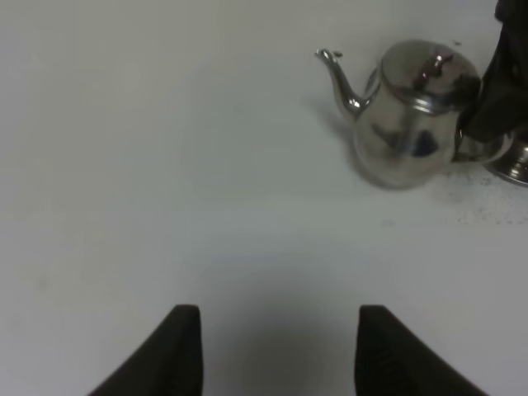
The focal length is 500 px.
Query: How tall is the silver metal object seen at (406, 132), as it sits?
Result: Its top is 113 mm up.
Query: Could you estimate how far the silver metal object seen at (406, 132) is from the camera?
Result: Looks like 384 mm.
